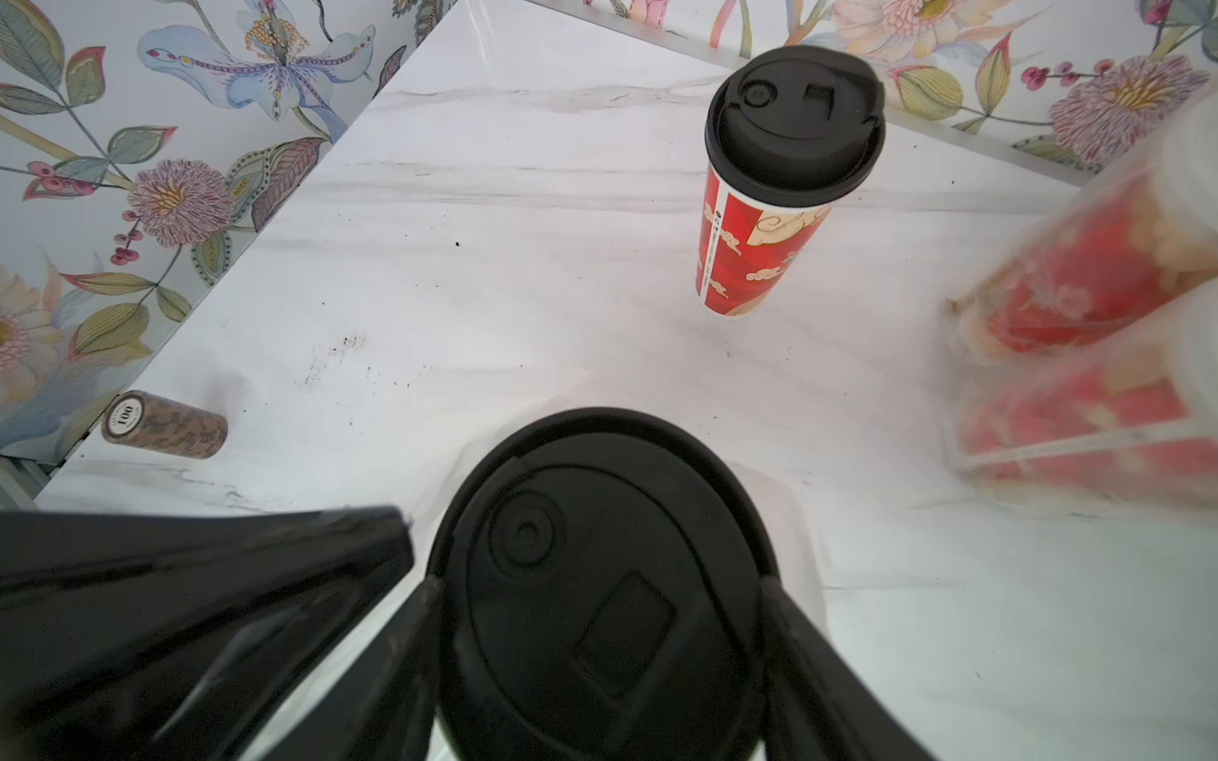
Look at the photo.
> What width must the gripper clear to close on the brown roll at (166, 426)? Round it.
0.04 m.
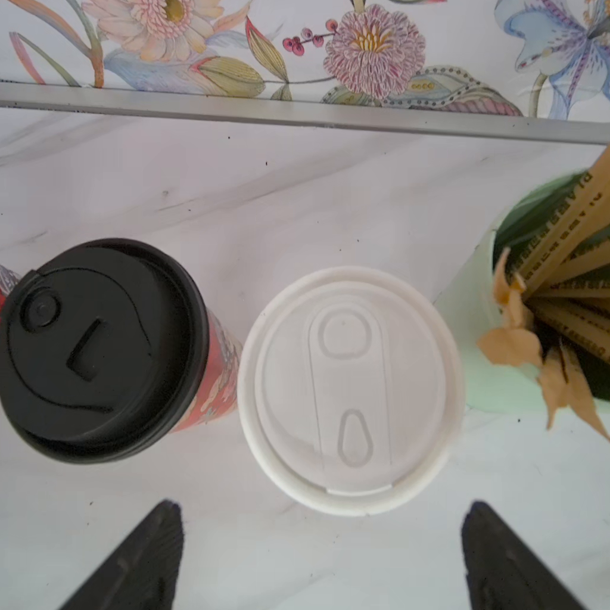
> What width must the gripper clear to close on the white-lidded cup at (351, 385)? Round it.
0.08 m.
